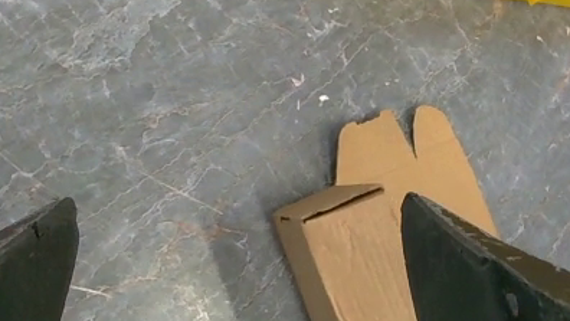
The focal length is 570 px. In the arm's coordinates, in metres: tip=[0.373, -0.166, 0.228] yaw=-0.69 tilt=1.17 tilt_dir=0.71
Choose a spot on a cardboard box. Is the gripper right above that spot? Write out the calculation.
Cardboard box: pixel (340, 233)
Where the gripper would land: (105, 257)
Gap right in the image ≈ 0.115 m
Gap up in the image ≈ 0.010 m
Image right, in the arm's axes = (cos(yaw), sin(yaw)) = (cos(-0.69), sin(-0.69)) = (0.771, -0.637)
Image up, in the arm's axes = (-sin(yaw), cos(yaw)) = (0.637, 0.771)
Move = gap right · image right + gap up · image up = 0.115 · (0.771, -0.637) + 0.010 · (0.637, 0.771) = (0.095, -0.066) m
Goal = tip + move = (0.373, -0.166) + (0.095, -0.066) = (0.468, -0.232) m
Distance to move = √(0.095² + (-0.066)²) = 0.116 m
Lined up (within 0.02 m)? 0.116 ≥ 0.02, so no
